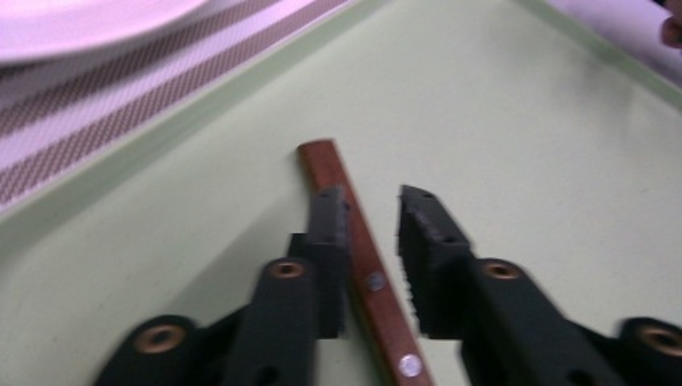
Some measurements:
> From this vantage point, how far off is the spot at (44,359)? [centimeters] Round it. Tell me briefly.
About 9 cm.
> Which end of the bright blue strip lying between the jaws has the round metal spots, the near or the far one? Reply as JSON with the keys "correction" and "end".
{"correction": "The strip is brown, not bright blue.", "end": "near"}
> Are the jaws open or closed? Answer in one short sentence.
The jaws are open, with a gap between their tips.
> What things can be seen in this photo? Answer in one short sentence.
A black gripper, a brown handle-like strip with metal rivets, a pale green tray, a striped mat and the edge of a pinkish, plate-like object are in view.
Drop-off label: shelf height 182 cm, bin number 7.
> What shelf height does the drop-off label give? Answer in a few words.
182 cm
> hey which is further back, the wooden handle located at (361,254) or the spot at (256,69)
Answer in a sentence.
The spot at (256,69) is further.
